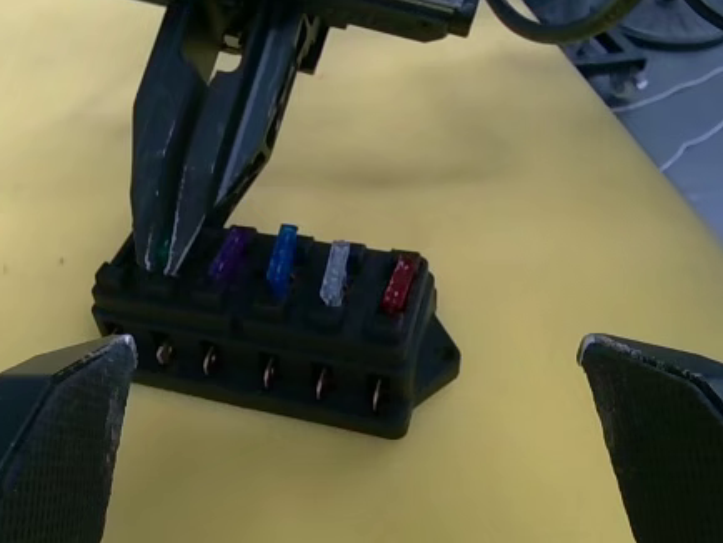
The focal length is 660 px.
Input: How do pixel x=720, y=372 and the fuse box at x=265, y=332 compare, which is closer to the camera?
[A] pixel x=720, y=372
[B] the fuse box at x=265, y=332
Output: [A]
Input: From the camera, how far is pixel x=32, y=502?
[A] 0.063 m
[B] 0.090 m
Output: [A]
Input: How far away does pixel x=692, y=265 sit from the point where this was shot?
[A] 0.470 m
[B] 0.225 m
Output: [B]
